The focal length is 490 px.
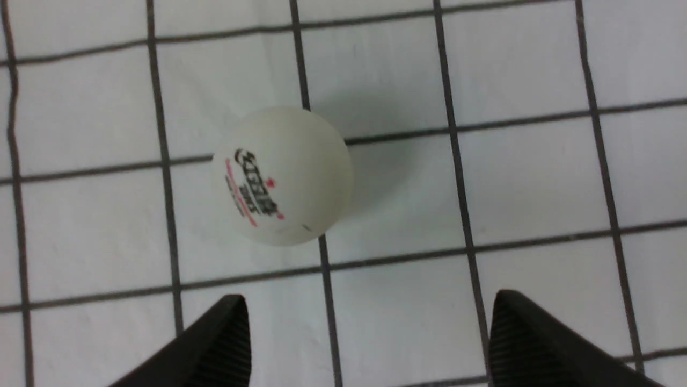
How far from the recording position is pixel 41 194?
288 millimetres

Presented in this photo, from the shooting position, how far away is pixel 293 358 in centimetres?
28.4

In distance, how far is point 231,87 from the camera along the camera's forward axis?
0.29m

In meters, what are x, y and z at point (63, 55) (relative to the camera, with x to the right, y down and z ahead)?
(-0.173, -0.087, 0.291)

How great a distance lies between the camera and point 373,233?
29.2cm

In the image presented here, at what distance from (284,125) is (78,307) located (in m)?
0.18

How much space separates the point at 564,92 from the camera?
0.978ft

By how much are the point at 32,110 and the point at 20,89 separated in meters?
0.01

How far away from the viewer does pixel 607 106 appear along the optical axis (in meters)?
0.30

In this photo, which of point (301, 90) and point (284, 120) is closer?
point (284, 120)

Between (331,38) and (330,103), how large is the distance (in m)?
0.04

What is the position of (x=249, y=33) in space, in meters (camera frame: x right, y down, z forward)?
(-0.063, -0.102, 0.293)

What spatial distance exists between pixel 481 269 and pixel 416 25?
6.04 inches

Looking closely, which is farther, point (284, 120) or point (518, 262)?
point (518, 262)

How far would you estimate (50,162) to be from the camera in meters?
0.29

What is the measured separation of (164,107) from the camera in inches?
11.32

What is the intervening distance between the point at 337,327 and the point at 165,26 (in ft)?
0.68

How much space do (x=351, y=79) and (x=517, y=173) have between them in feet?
0.38

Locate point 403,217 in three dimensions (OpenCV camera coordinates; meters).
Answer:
(0.030, 0.009, 0.293)

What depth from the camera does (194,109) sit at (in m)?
0.29

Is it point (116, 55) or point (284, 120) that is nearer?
point (284, 120)
